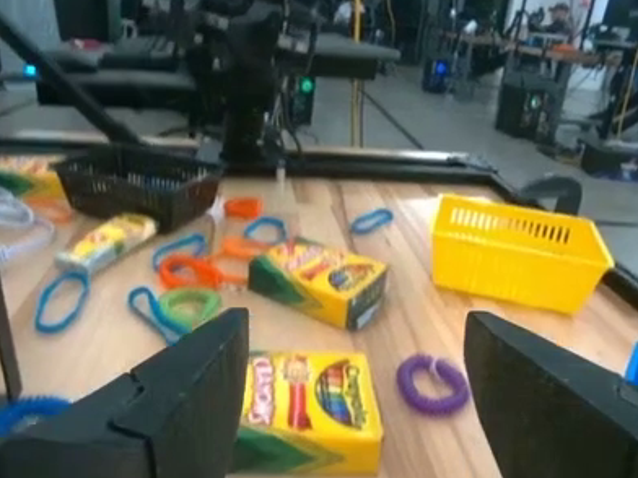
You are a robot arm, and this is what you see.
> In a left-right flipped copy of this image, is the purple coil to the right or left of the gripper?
Left
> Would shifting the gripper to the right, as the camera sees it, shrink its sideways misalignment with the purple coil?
Yes
